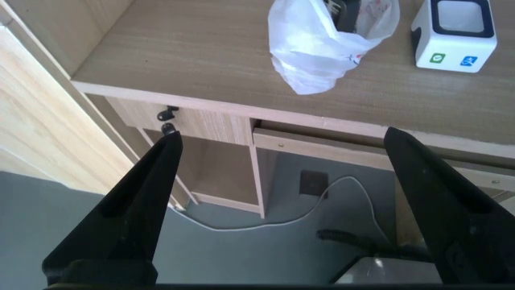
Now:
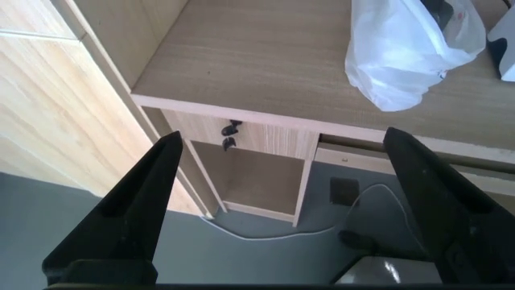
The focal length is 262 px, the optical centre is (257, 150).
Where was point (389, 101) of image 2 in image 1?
[301, 84]
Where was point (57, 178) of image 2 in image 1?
[28, 169]
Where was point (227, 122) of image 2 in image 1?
[164, 107]
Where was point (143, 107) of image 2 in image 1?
[87, 94]
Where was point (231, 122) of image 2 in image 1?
[167, 107]
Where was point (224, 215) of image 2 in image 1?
[195, 207]
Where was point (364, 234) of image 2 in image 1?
[331, 224]
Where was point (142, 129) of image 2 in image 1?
[88, 115]
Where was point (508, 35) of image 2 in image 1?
[422, 24]
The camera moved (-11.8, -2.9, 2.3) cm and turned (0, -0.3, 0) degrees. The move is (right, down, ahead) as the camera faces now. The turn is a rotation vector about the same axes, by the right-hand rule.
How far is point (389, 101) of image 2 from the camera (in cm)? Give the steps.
Match in image 1: (301, 84)
Lens distortion: small
Corrected for the turn = (301, 84) rotated by (0, 0.3, 0) degrees = (302, 84)
Disparity in x = 302 − 389 = -87 px
Pixels from centre = 302 − 257 = 45 px
Depth = (focal length × move right − pixels from centre × move ahead) ÷ disparity = (262 × (-11.8) − 45 × 2.3) ÷ (-87) = (-3091.6 − 103.5) ÷ (-87) = -3195.1 ÷ (-87) = 36.7 cm
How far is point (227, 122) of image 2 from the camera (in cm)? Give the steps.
Match in image 1: (164, 107)
Lens distortion: small
Corrected for the turn = (164, 107) rotated by (0, 0.3, 0) degrees = (166, 107)
Disparity in x = 166 − 227 = -61 px
Pixels from centre = 166 − 257 = -91 px
Depth = (focal length × move right − pixels from centre × move ahead) ÷ disparity = (262 × (-11.8) − (-91) × 2.3) ÷ (-61) = (-3091.6 − (-209.3)) ÷ (-61) = -2882.3 ÷ (-61) = 47.3 cm
